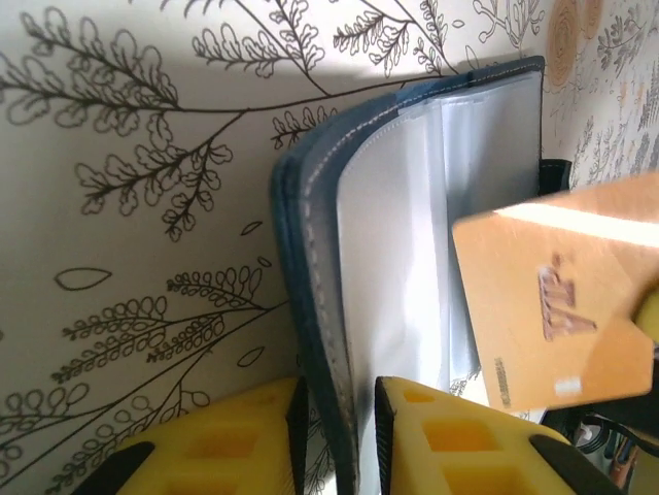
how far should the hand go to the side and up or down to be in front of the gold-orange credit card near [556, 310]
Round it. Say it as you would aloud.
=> Right seven centimetres; up zero centimetres.
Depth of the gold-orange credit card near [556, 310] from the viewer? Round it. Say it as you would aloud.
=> Twelve centimetres.
